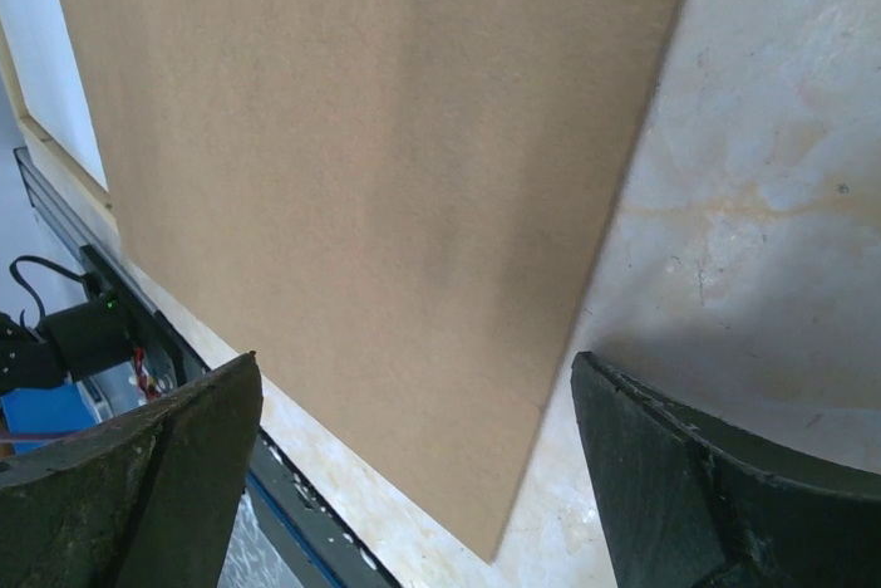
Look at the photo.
<question>Which direction and how far sideways to align the fingertips with the brown board seen at x=367, y=138 (centimetres)?</question>
<answer>1.7 to the left</answer>
<question>How far must you still advance to be level with the brown board seen at x=367, y=138 (centimetres)? Leave out the unit.</question>
<answer>7.3</answer>
